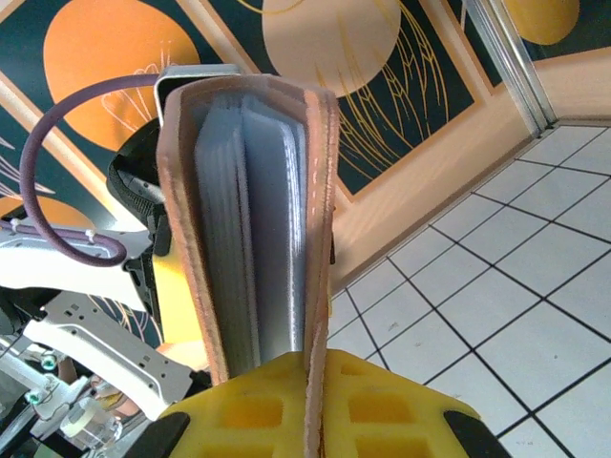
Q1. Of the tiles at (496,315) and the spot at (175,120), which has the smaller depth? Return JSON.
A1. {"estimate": "spot at (175,120)"}

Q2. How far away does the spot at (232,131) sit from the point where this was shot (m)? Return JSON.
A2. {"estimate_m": 0.081}

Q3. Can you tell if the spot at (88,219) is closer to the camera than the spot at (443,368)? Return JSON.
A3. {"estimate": false}

